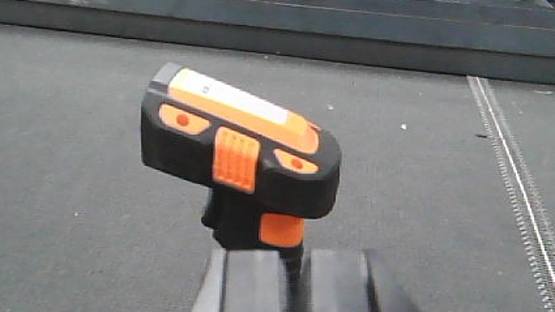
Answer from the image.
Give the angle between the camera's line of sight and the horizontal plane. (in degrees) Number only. 27
